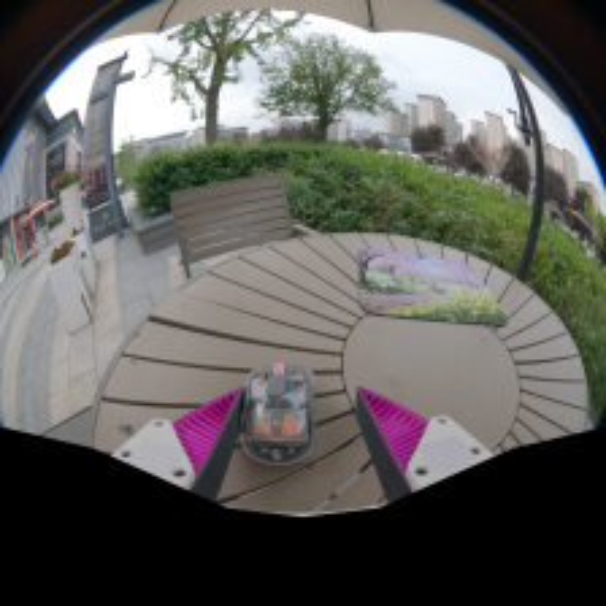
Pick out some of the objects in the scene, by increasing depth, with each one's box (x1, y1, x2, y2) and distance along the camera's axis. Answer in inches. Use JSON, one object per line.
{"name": "colorful floral placemat", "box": [357, 249, 506, 327], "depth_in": 14.5}
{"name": "brown wooden chair", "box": [170, 173, 314, 279], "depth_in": 33.8}
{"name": "green tree", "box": [452, 135, 487, 176], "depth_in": 147.4}

